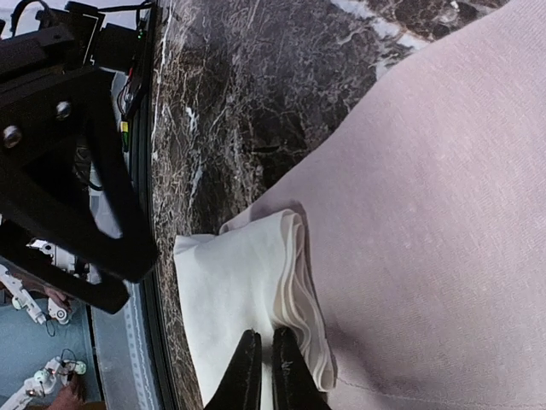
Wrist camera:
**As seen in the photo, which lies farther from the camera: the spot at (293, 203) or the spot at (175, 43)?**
spot at (175, 43)

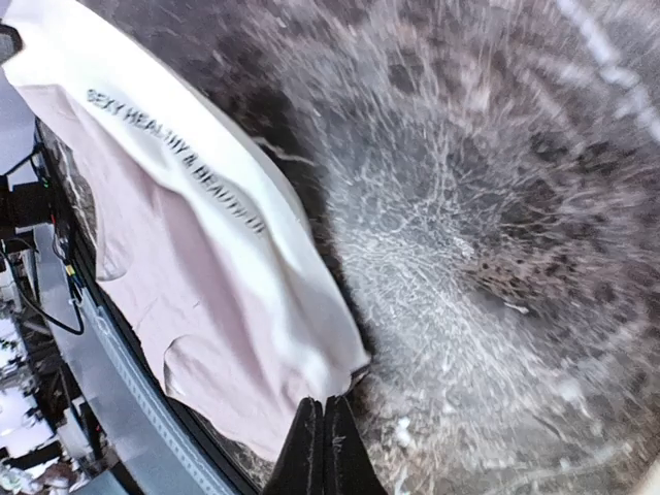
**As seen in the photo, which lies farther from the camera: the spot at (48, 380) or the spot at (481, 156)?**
spot at (48, 380)

